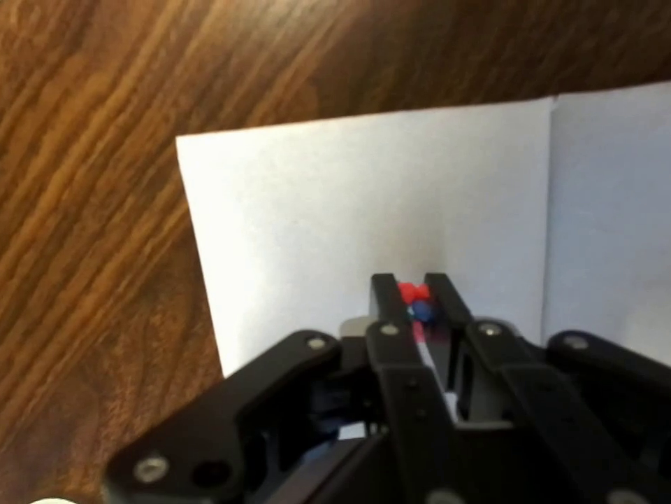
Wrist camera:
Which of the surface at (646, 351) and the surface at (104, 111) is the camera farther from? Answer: surface at (646, 351)
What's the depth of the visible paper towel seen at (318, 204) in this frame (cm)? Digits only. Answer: 16.4
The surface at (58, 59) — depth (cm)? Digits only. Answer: 14.6
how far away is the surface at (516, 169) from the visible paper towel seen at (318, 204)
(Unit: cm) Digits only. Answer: 6.2
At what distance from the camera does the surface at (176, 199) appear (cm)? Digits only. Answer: 16.2
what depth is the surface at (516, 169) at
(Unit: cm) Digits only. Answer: 16.1
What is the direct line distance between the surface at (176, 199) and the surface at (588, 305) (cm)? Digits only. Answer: 14.3
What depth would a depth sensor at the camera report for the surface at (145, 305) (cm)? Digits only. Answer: 17.6
